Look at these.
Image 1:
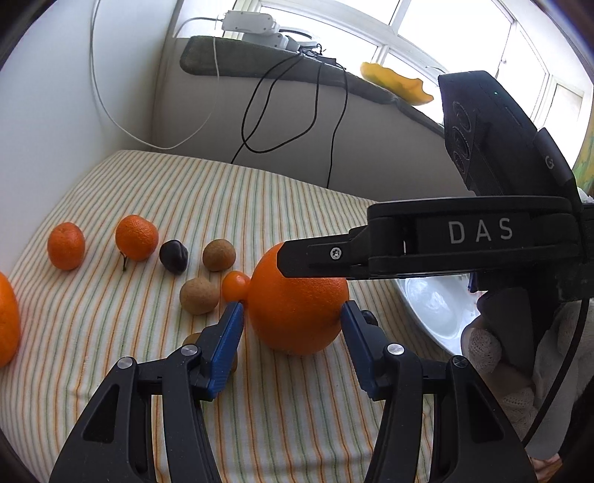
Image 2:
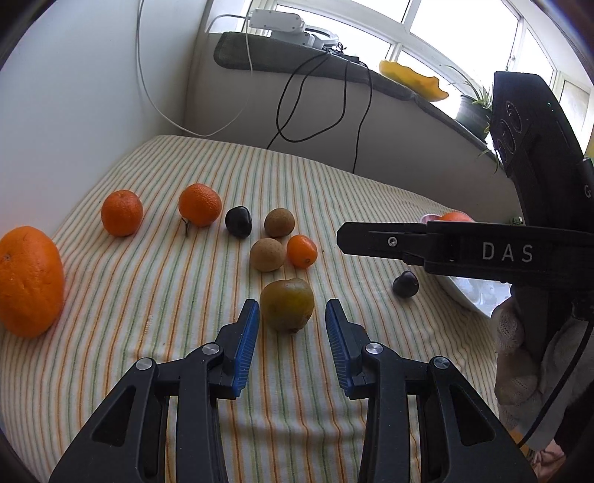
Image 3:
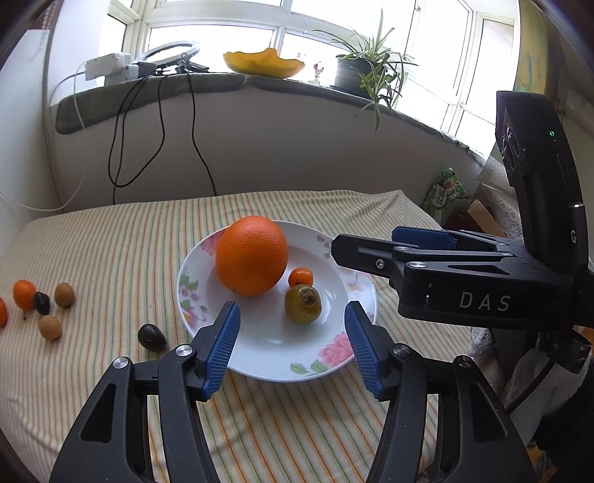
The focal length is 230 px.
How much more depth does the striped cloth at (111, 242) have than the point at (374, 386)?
157 millimeters
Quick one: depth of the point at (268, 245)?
182 millimeters
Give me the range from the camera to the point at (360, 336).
88 millimeters
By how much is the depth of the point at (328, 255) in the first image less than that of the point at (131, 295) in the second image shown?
30 millimeters
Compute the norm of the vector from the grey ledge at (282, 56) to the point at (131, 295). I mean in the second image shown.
453 millimeters
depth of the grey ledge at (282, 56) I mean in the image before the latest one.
323 millimeters
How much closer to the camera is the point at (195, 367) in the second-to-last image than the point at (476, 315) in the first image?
139 millimeters
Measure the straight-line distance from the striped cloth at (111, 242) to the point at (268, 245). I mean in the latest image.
213 millimeters
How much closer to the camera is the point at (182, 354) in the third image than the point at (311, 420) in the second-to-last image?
27 millimeters
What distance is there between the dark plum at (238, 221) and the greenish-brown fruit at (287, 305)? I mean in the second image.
84 millimeters
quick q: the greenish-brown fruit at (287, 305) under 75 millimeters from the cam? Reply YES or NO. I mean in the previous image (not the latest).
NO
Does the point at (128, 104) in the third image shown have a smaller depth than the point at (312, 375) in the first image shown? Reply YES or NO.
NO
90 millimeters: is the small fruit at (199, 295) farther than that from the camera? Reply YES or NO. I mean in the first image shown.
YES
